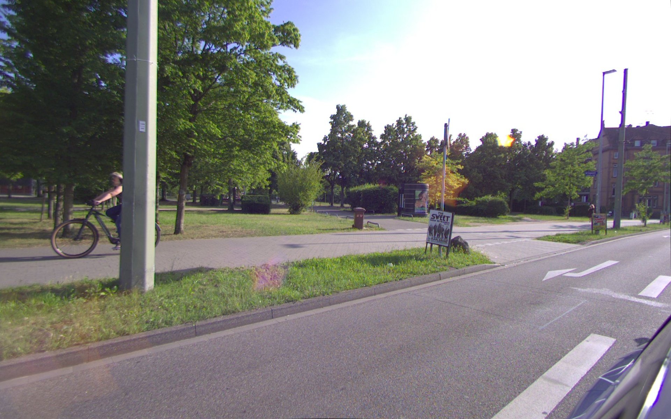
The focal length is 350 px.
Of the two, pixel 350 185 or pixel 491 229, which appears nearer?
pixel 491 229

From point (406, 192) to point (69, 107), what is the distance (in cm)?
2286

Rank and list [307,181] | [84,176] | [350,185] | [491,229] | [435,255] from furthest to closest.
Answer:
[350,185] > [307,181] > [491,229] > [84,176] > [435,255]

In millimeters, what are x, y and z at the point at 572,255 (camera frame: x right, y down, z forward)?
(7572, 1499, 10866)

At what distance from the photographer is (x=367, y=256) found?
8071 millimetres

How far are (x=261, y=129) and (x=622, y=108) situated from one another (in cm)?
2649

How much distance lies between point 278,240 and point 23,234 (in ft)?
23.2

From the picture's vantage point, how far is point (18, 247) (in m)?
7.57

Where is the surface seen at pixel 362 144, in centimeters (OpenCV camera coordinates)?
(509, -958, 5610)

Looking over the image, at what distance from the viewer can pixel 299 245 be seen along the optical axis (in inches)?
374

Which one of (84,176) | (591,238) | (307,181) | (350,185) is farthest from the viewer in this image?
(350,185)

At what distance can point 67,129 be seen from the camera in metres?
7.52

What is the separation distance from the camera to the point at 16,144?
855 centimetres

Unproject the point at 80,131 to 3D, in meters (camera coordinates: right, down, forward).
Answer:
(-6.09, -1.73, 8.43)

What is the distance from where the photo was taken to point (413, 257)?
27.4ft

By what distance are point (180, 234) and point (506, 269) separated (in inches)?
361

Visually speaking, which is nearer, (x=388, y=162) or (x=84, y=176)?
(x=84, y=176)

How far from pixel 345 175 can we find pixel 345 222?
29060 mm

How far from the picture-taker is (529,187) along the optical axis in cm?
5379

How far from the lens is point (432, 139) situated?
51.3 m

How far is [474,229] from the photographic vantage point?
1754 cm

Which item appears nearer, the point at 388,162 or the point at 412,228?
the point at 412,228

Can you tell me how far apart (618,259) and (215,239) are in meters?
11.7
